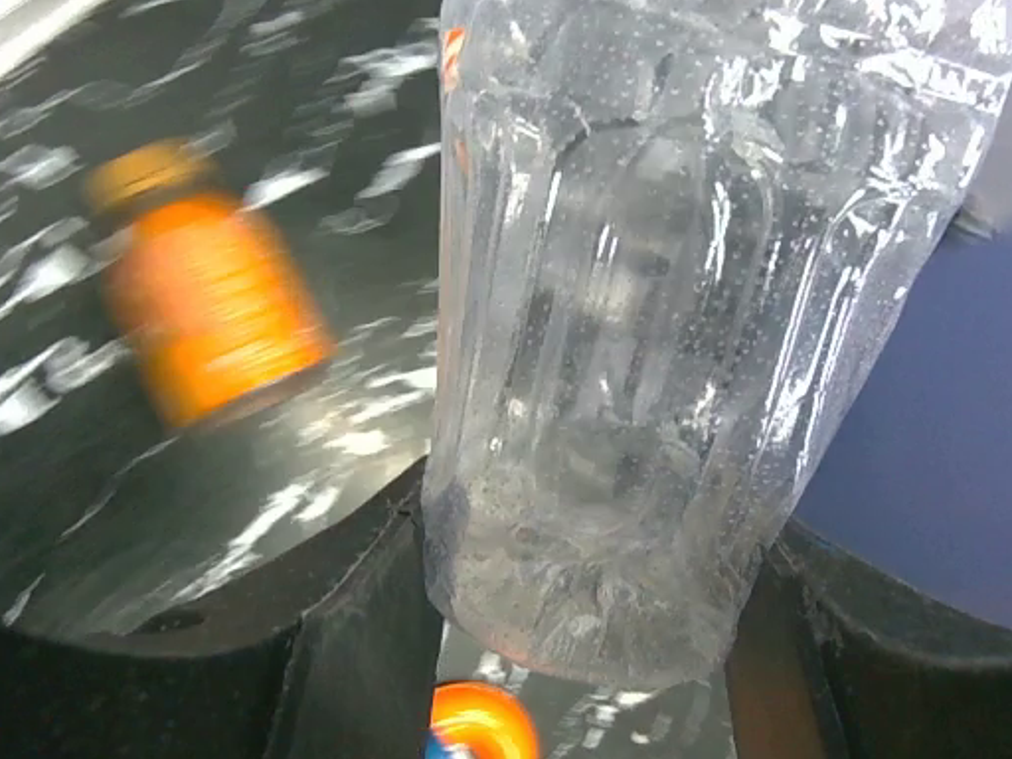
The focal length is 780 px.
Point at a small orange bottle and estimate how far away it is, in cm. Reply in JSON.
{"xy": [218, 315], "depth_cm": 33.0}
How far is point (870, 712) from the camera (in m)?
0.065
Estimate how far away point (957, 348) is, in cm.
33.2
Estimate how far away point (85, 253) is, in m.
0.350
